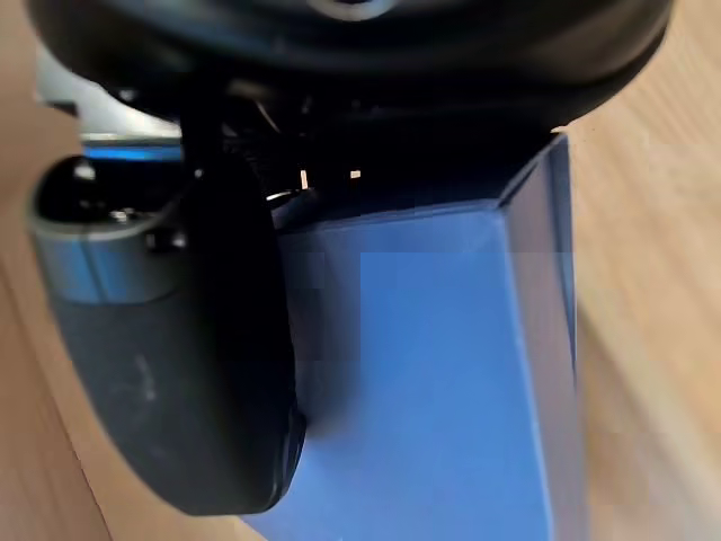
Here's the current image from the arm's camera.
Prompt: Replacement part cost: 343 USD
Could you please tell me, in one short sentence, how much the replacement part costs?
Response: The replacement part costs 343 USD.

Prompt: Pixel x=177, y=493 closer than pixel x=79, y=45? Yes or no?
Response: no

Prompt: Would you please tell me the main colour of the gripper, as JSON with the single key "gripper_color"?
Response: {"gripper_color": "black"}

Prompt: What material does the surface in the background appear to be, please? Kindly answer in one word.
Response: Wood

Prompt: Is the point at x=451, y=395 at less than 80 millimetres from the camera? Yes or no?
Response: yes

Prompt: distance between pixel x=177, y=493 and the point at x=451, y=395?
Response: approximately 56 millimetres

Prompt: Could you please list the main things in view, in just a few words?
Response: Black gripper, blue box-like object, wooden surface

